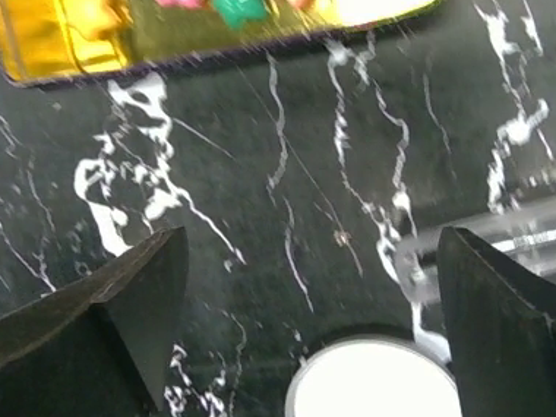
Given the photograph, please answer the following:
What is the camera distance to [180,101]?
11.30 inches

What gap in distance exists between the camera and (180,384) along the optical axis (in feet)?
1.084

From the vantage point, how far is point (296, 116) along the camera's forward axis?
0.275 m

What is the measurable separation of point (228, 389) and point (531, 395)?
254mm

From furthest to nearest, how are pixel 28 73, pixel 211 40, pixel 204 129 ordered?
pixel 204 129
pixel 211 40
pixel 28 73

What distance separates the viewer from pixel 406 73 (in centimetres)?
25.7

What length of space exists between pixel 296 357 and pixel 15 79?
0.572 feet

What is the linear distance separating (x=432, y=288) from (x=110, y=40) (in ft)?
0.582

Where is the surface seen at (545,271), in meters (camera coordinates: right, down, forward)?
(0.114, 0.027, 0.266)

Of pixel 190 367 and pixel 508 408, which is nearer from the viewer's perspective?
pixel 508 408

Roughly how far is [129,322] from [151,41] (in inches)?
7.60

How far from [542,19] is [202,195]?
0.541 ft

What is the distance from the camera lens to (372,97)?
0.866ft

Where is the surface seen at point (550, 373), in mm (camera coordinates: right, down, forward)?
(34, 20, 77)

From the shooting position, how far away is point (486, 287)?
10.5cm

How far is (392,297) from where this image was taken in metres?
0.287

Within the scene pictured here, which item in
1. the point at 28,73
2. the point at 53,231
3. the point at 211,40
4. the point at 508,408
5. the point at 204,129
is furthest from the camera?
the point at 53,231

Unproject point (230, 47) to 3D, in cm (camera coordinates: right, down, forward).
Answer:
(-2.0, -6.8, 26.4)

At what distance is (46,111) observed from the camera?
1.005ft

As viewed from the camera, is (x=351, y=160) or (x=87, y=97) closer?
(x=351, y=160)

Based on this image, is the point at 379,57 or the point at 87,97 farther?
the point at 87,97

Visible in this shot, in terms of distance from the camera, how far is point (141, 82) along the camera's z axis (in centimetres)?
29.0

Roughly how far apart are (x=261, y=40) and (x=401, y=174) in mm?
82
